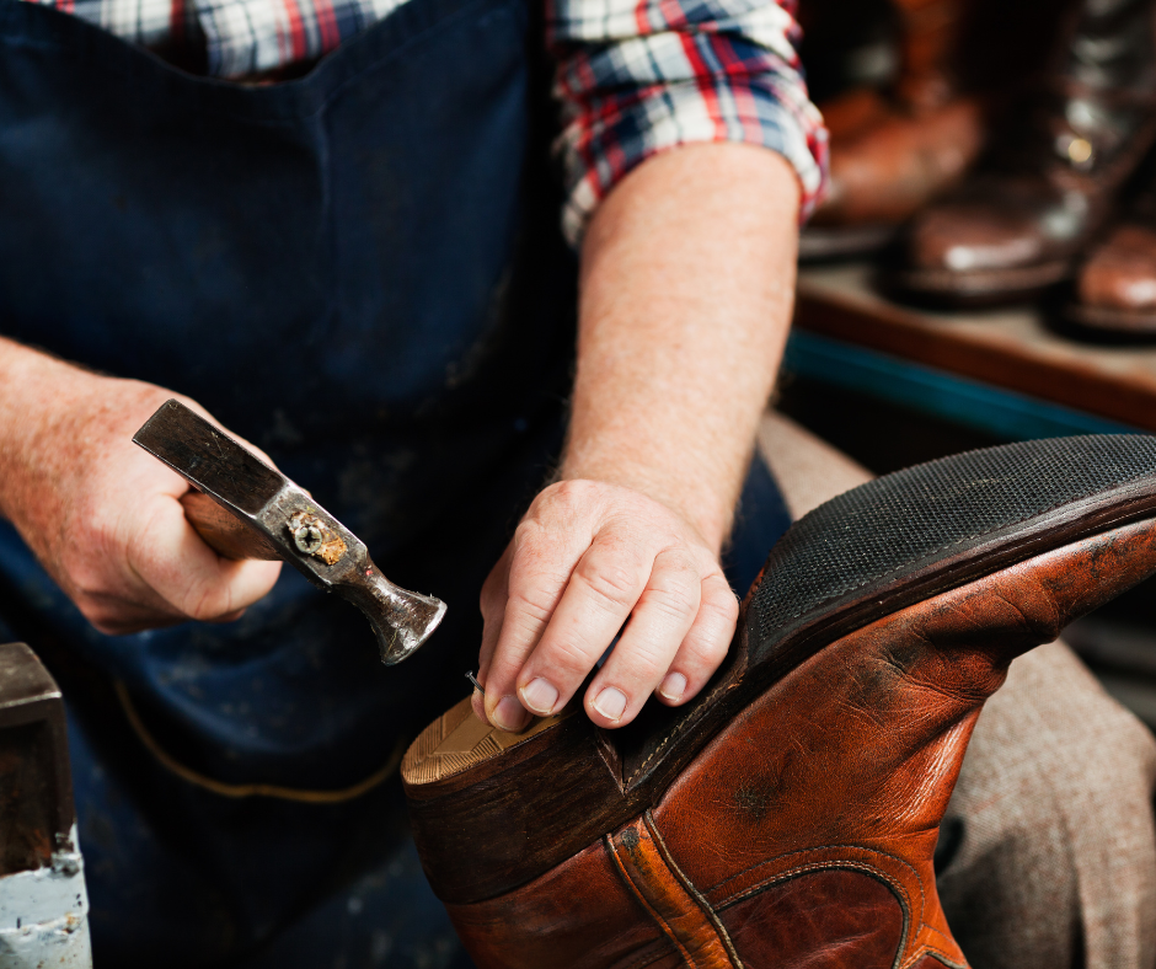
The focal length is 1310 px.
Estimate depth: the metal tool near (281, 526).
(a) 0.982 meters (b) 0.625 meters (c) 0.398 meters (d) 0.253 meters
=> c
